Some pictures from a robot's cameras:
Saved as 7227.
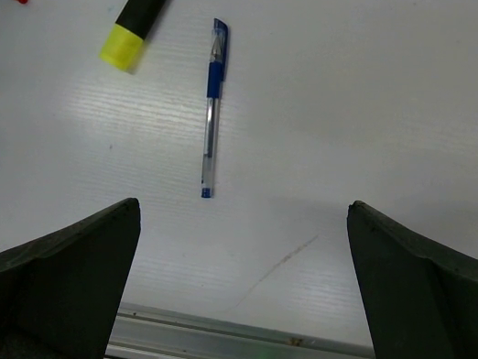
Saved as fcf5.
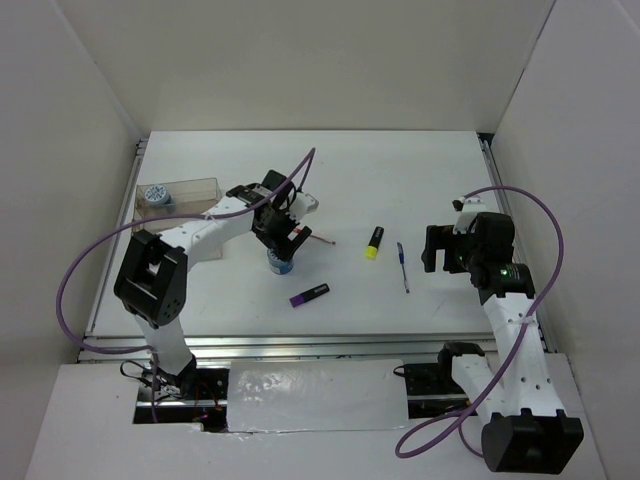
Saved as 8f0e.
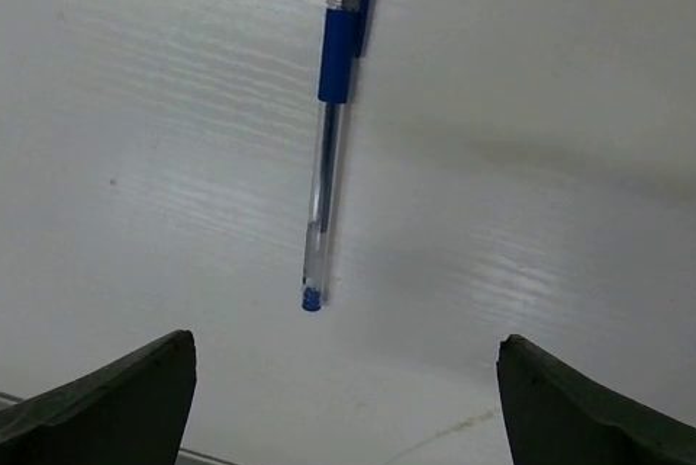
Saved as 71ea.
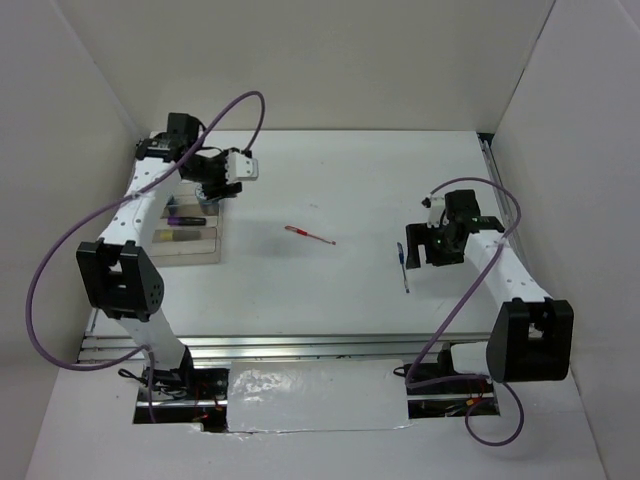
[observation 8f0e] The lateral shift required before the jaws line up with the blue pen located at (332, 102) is 0.6 cm to the left.
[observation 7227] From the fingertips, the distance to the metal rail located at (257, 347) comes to 22.7 cm.
